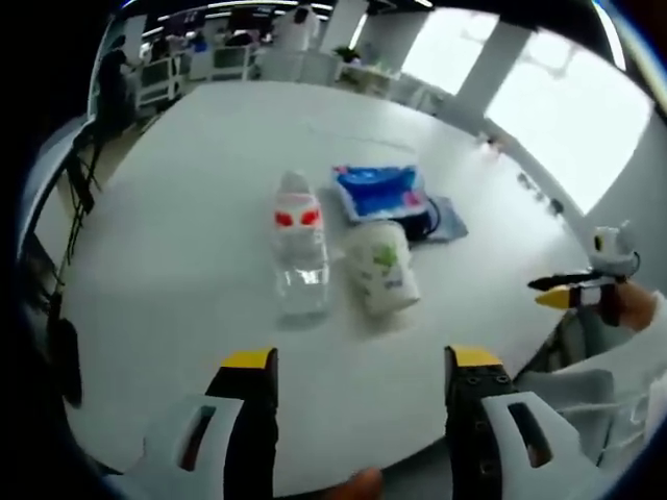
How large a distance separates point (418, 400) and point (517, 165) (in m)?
2.027

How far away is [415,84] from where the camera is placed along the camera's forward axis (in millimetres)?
2292

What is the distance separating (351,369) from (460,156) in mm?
810

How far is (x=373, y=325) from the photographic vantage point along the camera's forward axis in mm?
226

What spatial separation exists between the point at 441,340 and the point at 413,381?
66 millimetres

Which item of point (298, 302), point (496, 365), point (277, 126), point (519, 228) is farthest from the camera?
point (519, 228)

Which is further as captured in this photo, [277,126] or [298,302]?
[277,126]

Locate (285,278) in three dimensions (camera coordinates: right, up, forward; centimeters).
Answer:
(-7.3, -2.4, 22.5)

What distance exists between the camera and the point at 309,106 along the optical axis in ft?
1.820

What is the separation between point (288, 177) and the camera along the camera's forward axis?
262 millimetres

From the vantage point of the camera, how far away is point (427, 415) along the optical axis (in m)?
0.179

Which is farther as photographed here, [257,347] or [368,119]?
[368,119]

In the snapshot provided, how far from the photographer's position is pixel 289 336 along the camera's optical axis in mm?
191

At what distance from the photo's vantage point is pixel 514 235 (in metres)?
0.482

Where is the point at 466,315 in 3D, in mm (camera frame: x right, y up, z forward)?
(155, -82, 273)

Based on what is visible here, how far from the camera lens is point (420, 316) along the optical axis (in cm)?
24.9

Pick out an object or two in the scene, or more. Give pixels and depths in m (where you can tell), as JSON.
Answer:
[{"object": "flat grey-blue packet", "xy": [448, 221], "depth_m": 0.361}, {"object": "clear plastic bottle", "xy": [300, 250]}, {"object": "blue pouch", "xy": [377, 191], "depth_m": 0.289}, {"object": "white table", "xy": [188, 250], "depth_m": 0.201}]

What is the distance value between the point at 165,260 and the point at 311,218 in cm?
18.0
